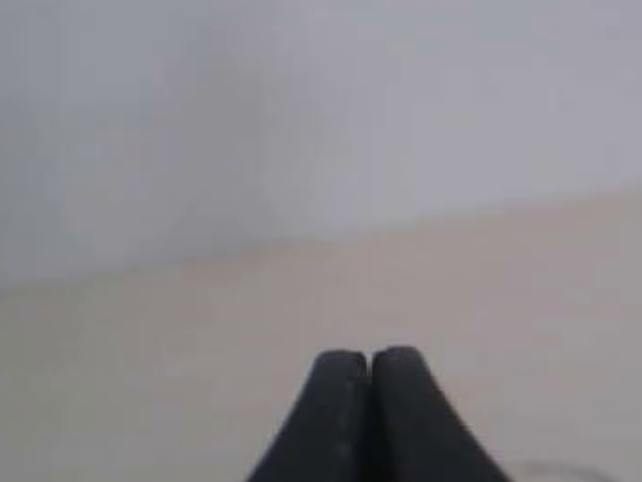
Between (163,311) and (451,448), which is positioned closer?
(451,448)

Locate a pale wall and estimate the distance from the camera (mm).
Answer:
(323,2), 583 mm

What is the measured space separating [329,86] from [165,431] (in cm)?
25.0

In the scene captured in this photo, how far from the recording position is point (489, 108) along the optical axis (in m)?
0.613

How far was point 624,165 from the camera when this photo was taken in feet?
2.060

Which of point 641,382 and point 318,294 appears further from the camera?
point 318,294

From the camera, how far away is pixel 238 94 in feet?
2.023

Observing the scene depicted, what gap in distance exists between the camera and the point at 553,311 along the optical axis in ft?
1.734

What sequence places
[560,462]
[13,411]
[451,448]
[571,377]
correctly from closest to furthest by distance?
[451,448], [560,462], [571,377], [13,411]

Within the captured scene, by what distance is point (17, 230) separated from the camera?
0.674 metres

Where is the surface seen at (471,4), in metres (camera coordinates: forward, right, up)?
(0.579, 0.099, 0.155)

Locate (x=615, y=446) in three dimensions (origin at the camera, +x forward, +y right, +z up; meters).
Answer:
(0.425, 0.137, -0.095)

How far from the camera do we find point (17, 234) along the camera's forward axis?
0.675m

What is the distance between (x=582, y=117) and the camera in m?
0.613

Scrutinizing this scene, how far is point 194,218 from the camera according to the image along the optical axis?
26.11 inches

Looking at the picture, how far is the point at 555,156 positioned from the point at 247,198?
223mm

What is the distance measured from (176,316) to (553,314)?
24.7 cm

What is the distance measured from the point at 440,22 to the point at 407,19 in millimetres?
22
